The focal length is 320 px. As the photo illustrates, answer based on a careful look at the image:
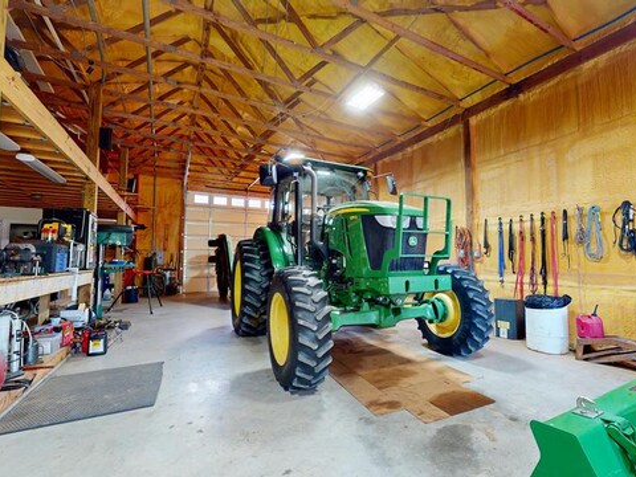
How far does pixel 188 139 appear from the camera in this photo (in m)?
8.37

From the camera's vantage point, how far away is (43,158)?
12.0ft

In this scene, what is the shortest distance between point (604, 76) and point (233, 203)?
33.6 feet

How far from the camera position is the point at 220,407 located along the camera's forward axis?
2297 mm

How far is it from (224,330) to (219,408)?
2591mm

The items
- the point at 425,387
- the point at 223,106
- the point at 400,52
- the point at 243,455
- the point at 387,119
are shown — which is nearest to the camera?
the point at 243,455

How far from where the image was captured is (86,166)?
4169 millimetres

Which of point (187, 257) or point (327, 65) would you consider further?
point (187, 257)

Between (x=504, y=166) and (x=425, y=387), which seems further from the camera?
(x=504, y=166)

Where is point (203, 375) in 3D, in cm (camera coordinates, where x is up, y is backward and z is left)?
(-118, -293, 95)

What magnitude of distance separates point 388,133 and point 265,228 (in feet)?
12.3

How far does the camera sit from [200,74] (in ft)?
22.6

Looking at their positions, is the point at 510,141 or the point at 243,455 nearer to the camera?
the point at 243,455

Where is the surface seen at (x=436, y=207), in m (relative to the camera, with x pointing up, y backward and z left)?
(0.59, -5.93, -2.29)

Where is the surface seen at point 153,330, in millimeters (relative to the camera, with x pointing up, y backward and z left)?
(-1304, -4921, 2278)

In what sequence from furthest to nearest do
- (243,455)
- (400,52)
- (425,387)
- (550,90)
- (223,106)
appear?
(223,106) > (400,52) > (550,90) > (425,387) > (243,455)

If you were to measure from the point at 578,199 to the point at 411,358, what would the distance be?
2722mm

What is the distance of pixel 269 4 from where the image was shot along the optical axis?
15.6 ft

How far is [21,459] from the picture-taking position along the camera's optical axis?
5.93 feet

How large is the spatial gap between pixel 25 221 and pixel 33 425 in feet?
25.0

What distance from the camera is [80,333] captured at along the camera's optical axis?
3980 millimetres

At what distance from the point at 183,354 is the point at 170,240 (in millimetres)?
8211

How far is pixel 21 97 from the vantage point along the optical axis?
2480mm
